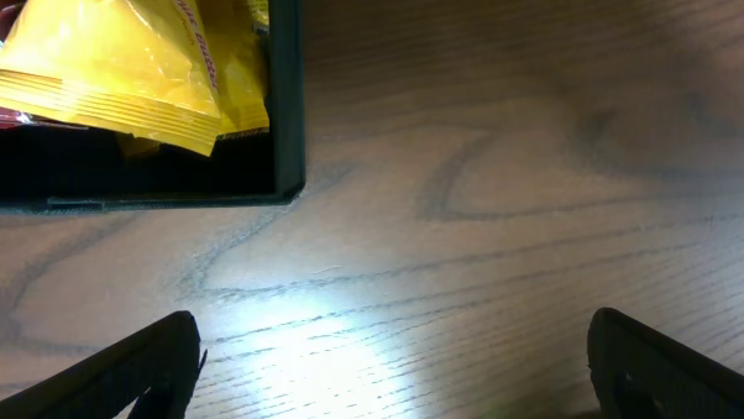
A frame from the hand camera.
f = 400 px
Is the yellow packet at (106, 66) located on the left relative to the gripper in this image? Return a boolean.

True

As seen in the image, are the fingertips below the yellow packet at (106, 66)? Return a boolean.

True

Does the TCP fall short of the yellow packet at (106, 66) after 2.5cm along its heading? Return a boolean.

True

